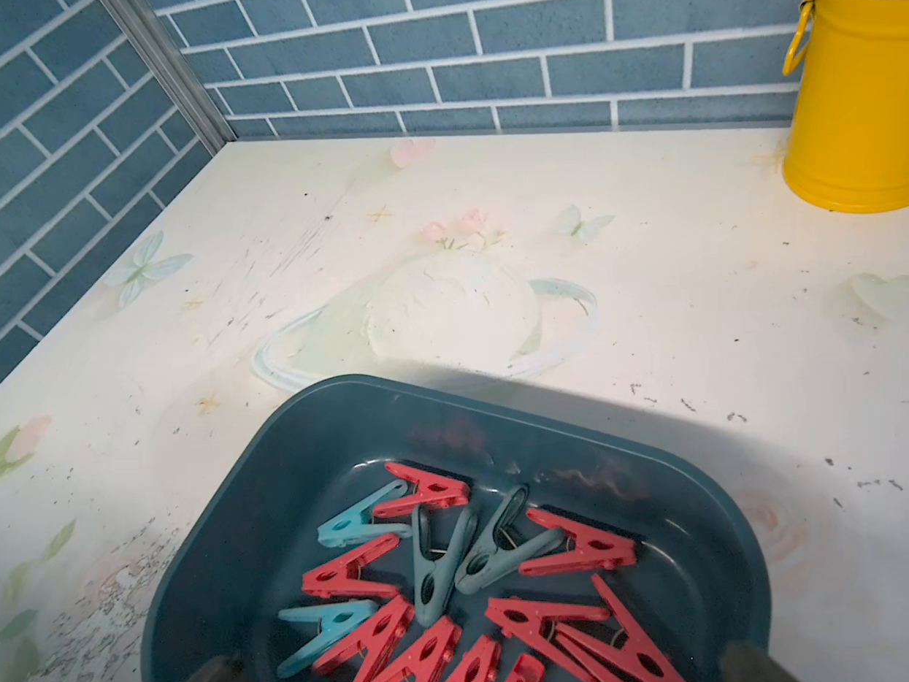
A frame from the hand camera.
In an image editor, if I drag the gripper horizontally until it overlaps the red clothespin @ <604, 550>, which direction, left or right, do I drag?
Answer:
right
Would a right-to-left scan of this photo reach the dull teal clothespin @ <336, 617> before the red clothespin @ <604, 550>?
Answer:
no
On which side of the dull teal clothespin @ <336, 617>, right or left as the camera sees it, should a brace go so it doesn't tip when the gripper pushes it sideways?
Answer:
left
